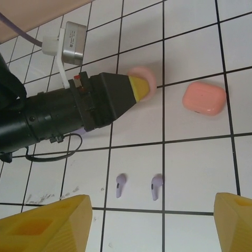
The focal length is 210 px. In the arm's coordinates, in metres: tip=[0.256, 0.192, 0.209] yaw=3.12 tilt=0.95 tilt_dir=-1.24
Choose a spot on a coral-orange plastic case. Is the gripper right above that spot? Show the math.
Coral-orange plastic case: pixel (205, 98)
Going straight down, the gripper lands at: (221, 211)
Error right in the picture ~ 0.003 m
Error up in the picture ~ 0.148 m
Picture right, in the arm's axes = (cos(yaw), sin(yaw)) = (cos(3.12), sin(3.12)) = (-1.000, 0.022)
Picture up, in the arm's axes = (-sin(yaw), cos(yaw)) = (-0.022, -1.000)
Move = error right * picture right + error up * picture up = 0.003 * (-1.000, 0.022) + 0.148 * (-0.022, -1.000) = (-0.006, -0.148) m
Target = tip + move = (0.256, 0.192) + (-0.006, -0.148) = (0.250, 0.044) m
Length of the move = sqrt((-0.006)**2 + (-0.148)**2) = 0.148 m
Lined up (within 0.02 m)? 0.148 >= 0.02, so no
